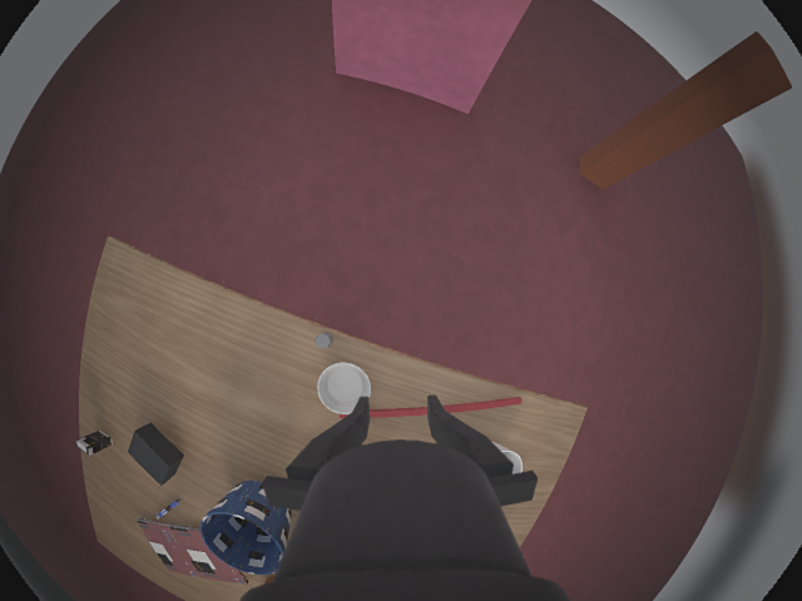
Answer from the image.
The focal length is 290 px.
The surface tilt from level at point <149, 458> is 1 degree.
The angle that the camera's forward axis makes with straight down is 8 degrees.
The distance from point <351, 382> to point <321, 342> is 2.8 inches.
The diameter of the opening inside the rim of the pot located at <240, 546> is 4.4 inches.
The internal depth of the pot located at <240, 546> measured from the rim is 3.9 inches.
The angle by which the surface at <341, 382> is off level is 0 degrees.
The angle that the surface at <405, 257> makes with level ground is 0 degrees.
